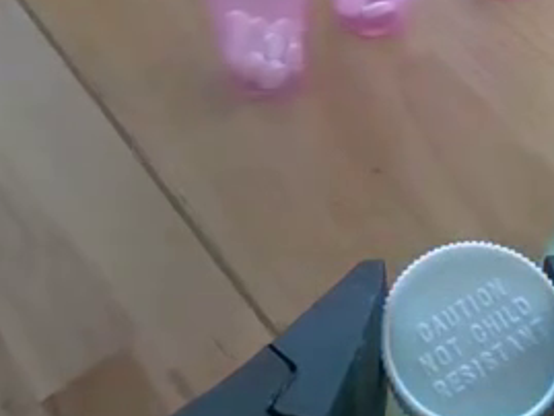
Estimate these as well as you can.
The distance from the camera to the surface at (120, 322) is 31cm.
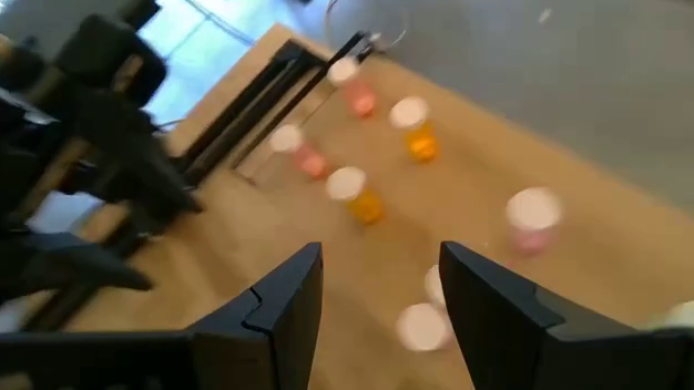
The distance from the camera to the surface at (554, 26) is 142cm.
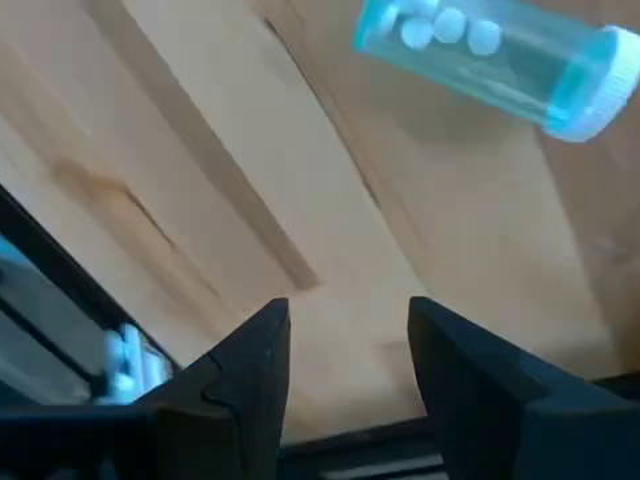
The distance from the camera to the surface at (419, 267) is 16cm.
